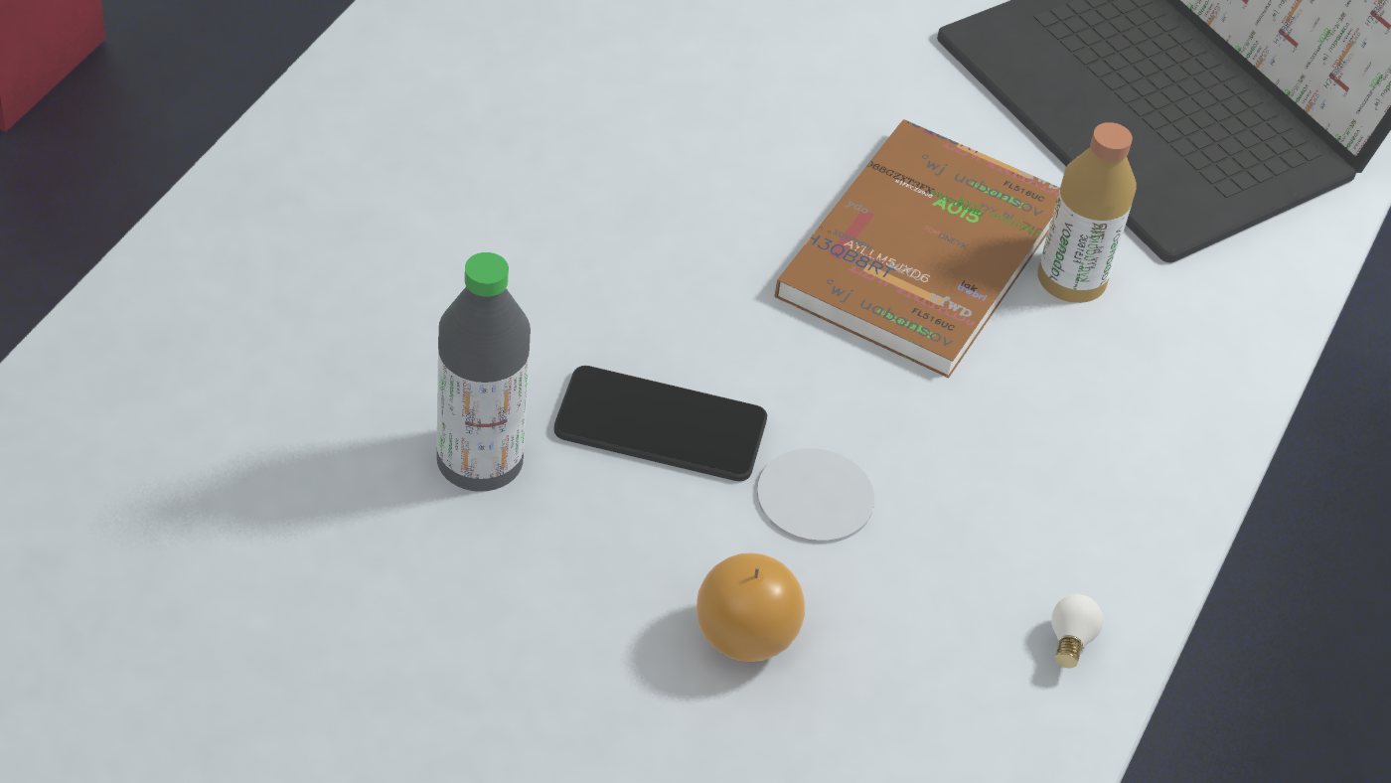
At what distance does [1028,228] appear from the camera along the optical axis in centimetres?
206.0

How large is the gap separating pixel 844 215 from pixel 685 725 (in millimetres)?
508

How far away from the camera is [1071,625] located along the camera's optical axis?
1.782m

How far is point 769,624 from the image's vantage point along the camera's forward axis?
1727 millimetres

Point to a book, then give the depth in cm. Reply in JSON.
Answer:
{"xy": [921, 247], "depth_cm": 203.4}

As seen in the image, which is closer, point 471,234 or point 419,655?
point 419,655

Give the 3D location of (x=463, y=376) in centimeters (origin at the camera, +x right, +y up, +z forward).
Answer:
(-16.3, 1.1, 176.2)

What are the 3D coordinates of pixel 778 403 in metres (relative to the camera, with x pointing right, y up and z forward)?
(0.064, -0.010, 1.937)

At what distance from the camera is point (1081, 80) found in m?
2.201

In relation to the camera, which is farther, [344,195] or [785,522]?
[344,195]

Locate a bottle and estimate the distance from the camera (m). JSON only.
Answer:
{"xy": [482, 380], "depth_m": 1.761}

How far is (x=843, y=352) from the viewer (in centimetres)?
197.8

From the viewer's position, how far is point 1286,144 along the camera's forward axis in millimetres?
2167

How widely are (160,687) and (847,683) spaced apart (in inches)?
18.73

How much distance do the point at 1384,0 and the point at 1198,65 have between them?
17.7 cm

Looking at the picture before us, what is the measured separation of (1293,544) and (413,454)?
4.254 feet

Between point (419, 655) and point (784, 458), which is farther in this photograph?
point (784, 458)

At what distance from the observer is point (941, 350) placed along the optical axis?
6.434 ft

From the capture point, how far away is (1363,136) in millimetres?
2146
